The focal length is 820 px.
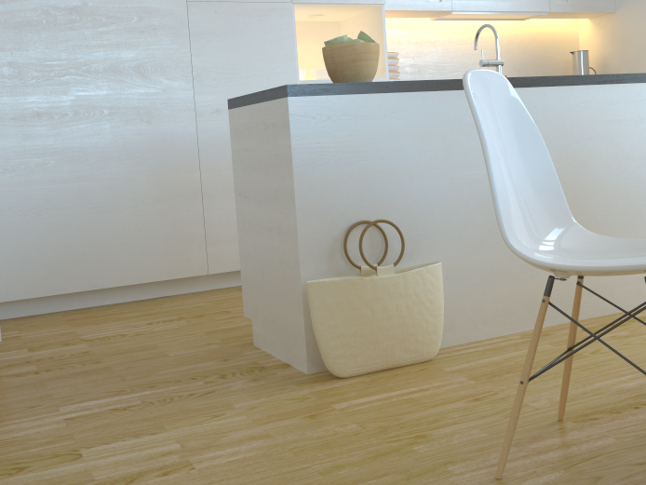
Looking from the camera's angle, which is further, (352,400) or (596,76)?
(596,76)

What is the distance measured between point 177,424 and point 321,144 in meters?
0.99

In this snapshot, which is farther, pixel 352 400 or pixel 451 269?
pixel 451 269

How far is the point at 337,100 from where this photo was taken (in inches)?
106

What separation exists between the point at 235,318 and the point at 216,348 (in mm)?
539

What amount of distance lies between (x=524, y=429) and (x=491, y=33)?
4.25 metres

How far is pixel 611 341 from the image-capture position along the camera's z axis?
9.44 ft

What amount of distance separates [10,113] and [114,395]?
6.23 feet

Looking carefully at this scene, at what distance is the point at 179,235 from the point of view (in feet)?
14.3

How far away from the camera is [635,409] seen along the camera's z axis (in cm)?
218

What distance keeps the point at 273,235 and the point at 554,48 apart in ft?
13.0

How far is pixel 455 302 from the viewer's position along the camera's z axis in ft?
9.73

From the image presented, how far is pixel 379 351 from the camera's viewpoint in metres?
2.68

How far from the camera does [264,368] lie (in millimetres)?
2856

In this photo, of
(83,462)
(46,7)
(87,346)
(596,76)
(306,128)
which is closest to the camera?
(83,462)

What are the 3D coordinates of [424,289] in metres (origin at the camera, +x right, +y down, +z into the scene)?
(0.34, 0.16, 2.75)

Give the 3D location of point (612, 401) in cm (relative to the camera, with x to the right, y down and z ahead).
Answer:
(79, 43, 226)

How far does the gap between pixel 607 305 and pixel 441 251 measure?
820 millimetres

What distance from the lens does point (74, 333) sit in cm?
365

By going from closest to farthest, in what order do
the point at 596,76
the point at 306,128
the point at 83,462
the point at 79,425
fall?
1. the point at 83,462
2. the point at 79,425
3. the point at 306,128
4. the point at 596,76

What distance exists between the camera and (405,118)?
2.82 m

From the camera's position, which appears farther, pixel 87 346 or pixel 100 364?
pixel 87 346

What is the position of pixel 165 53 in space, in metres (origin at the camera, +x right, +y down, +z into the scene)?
(-0.82, -0.98, 4.25)
